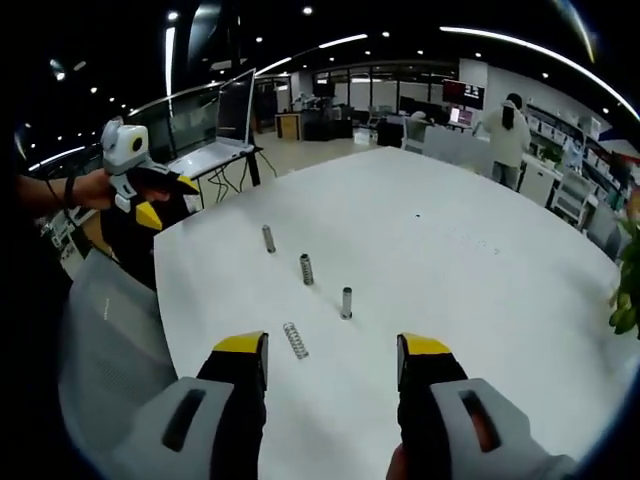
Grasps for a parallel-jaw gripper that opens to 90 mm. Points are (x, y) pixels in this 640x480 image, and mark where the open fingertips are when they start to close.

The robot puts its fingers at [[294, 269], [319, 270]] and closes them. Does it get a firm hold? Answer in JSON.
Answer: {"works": true}

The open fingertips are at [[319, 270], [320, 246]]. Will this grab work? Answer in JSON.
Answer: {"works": false, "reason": "finger_hits_object"}

